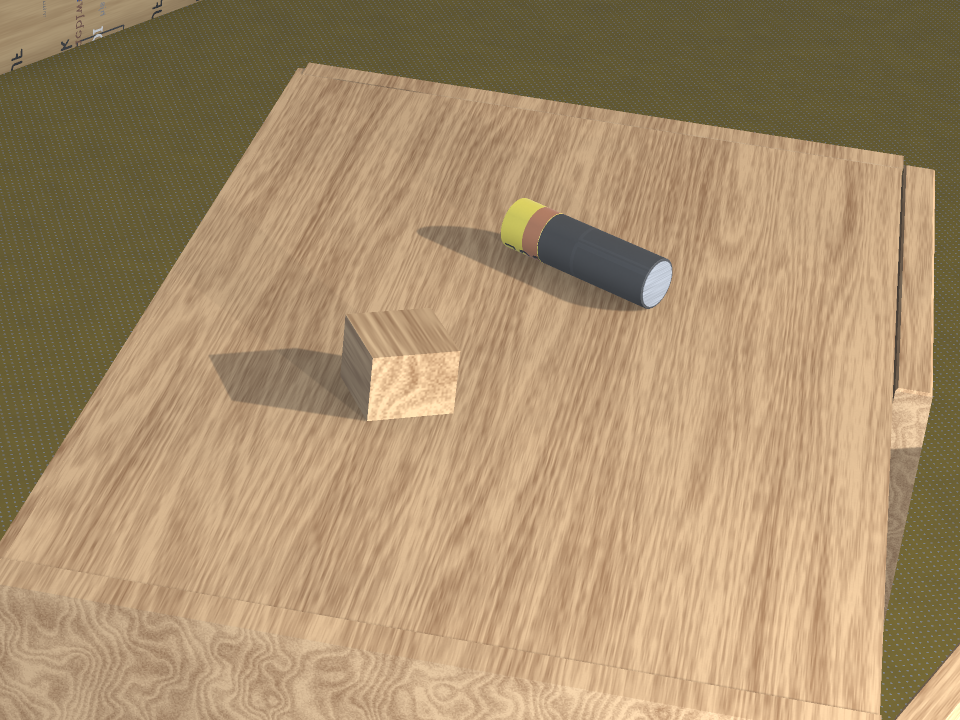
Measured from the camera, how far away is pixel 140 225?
157.83 inches

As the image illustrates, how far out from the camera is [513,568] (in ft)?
2.651

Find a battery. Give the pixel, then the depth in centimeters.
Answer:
(587, 253), 98.0 centimeters

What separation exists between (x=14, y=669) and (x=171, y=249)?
125.60 inches

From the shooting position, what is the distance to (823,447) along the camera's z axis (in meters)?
0.897

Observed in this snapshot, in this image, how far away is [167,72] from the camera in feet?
14.975

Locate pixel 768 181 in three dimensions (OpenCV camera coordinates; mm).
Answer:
(126, -78, 1096)

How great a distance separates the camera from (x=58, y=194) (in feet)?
13.378

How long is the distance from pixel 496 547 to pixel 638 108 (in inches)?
152.21

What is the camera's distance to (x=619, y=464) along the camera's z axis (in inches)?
34.33

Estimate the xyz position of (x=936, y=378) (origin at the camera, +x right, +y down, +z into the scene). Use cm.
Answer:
(69.4, 2.8, 382.4)

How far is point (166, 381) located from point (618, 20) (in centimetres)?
421.0

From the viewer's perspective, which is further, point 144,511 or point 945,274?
point 945,274

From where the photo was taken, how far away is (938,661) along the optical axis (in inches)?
124.38

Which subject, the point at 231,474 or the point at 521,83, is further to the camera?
the point at 521,83

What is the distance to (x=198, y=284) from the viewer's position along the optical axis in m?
0.958

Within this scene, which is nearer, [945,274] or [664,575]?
[664,575]

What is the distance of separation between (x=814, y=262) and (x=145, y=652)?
0.374m
